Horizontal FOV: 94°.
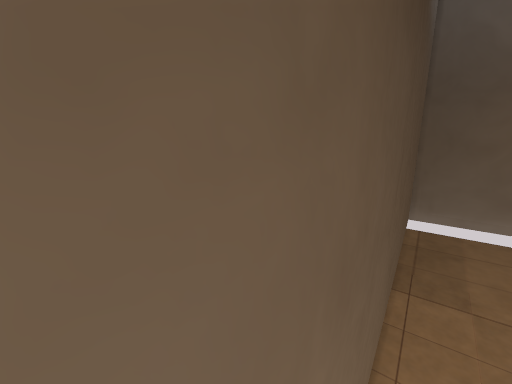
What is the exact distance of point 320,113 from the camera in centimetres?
36.8

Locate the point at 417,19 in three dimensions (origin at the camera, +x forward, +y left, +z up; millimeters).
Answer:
(1261, -854, 913)

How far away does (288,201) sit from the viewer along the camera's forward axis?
12.50 inches

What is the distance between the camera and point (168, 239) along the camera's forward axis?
0.564 ft

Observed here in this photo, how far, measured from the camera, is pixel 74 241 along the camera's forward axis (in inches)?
4.91

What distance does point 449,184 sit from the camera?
315.1 cm

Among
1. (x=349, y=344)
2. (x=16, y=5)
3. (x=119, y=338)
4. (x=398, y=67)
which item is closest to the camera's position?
(x=16, y=5)

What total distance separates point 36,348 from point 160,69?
0.165 metres

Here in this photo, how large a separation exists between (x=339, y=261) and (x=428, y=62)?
3118 millimetres

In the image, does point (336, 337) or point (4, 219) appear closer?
point (4, 219)

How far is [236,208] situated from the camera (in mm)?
230

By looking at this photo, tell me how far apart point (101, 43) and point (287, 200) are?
24.3cm

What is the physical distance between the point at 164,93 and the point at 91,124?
50mm

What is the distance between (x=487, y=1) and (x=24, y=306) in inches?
156.82

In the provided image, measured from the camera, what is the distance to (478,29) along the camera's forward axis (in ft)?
8.402

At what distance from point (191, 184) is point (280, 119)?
144 millimetres

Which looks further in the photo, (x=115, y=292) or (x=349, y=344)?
(x=349, y=344)

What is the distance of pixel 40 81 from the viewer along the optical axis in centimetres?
10.7

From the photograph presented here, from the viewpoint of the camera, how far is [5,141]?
3.94 inches

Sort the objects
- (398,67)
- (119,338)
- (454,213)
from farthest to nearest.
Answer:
1. (454,213)
2. (398,67)
3. (119,338)

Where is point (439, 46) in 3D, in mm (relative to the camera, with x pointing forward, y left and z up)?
(2778, -2139, 1696)

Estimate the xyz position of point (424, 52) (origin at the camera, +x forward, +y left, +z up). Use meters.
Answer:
(1.964, -1.388, 1.149)

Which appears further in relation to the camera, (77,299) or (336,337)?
(336,337)
